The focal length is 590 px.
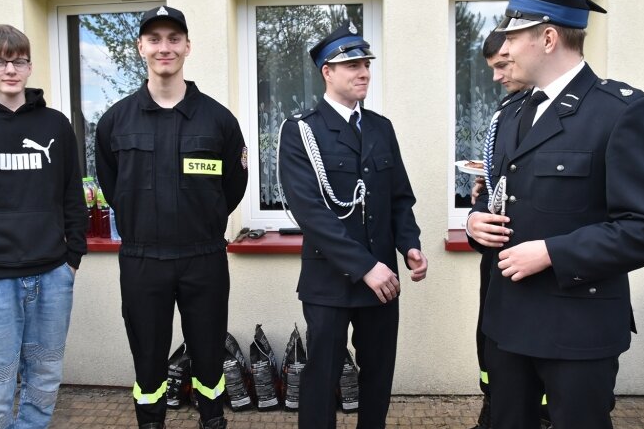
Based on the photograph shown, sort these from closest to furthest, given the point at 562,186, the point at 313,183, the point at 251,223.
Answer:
the point at 562,186 → the point at 313,183 → the point at 251,223

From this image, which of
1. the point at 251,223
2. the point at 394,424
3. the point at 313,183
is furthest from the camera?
the point at 251,223

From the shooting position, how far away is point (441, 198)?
3.87 metres

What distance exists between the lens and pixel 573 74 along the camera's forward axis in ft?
6.20

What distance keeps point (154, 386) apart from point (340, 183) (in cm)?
134

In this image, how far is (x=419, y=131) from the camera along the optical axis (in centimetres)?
381

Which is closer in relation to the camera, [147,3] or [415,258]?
[415,258]

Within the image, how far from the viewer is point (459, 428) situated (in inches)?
142

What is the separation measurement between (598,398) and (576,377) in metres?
0.09

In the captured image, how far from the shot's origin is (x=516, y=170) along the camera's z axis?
195 centimetres

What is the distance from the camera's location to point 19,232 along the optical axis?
2.59m

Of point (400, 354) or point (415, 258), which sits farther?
point (400, 354)

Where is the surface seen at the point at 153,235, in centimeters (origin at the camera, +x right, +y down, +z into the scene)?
(-79, 10, 273)

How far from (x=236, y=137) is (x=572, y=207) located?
170 centimetres

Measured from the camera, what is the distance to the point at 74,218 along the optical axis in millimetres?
2889

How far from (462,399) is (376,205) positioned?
1922 mm

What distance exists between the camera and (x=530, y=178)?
189 cm

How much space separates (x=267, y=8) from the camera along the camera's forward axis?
13.5 ft

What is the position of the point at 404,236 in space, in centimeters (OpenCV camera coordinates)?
(40, 11, 285)

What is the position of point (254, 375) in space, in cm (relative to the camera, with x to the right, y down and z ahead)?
(-43, 103, 377)

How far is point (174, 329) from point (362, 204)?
203cm

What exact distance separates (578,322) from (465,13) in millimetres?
2879

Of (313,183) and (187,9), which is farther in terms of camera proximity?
(187,9)
